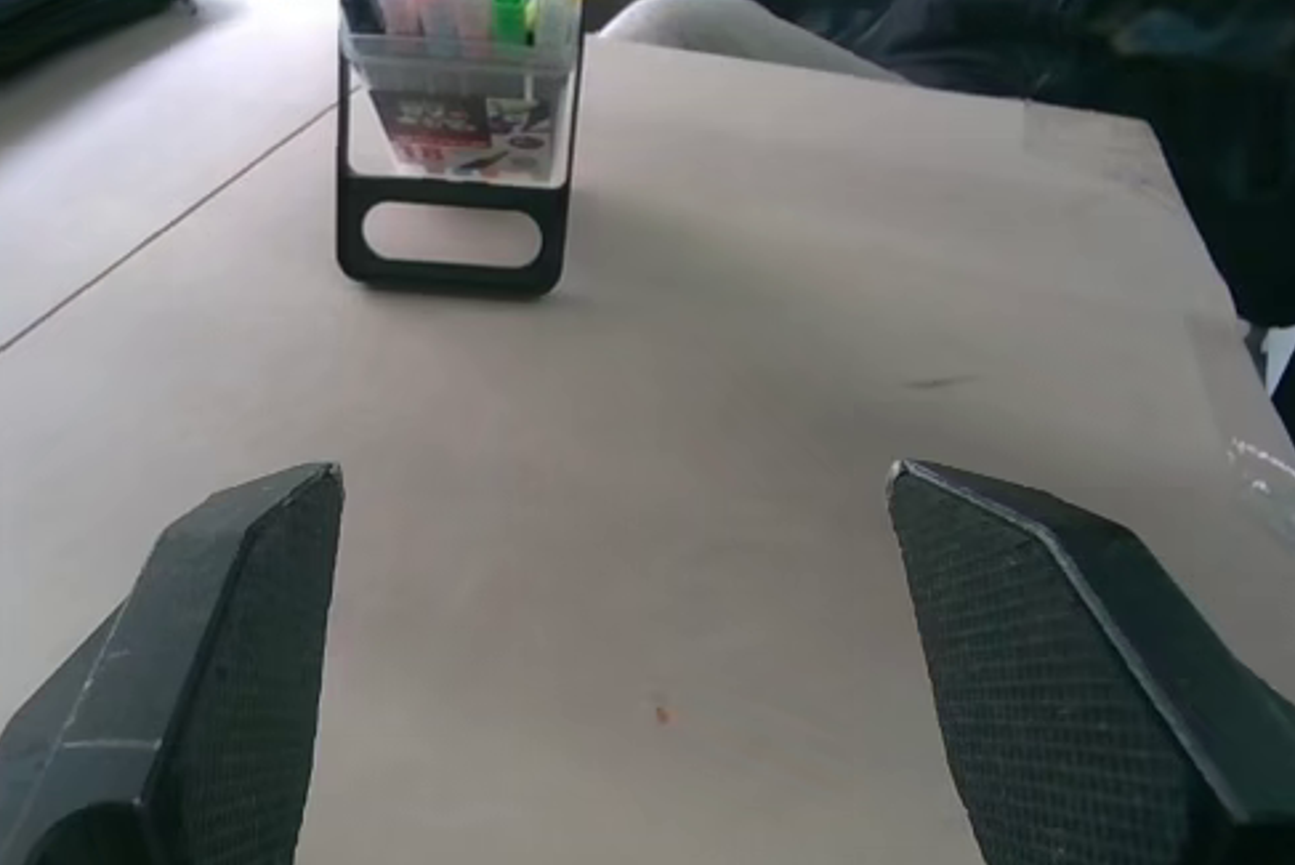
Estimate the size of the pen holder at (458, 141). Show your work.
Actual span: about 8.2 cm
Endpoints: (456, 290), (460, 37)
Span in pixels = sqrt((460 - 456)^2 + (290 - 37)^2) = 253 px
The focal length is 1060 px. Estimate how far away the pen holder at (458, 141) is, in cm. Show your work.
Depth = focal length * actual span / span in pixels = 1060 * 8.2 / 253 = 34.4 cm
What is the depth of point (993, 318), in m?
0.361
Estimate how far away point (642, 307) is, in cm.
35.4
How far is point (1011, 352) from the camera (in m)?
0.343
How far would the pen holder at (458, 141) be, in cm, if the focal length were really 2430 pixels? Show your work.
Depth = focal length * actual span / span in pixels = 2430 * 8.2 / 253 = 78.8 cm
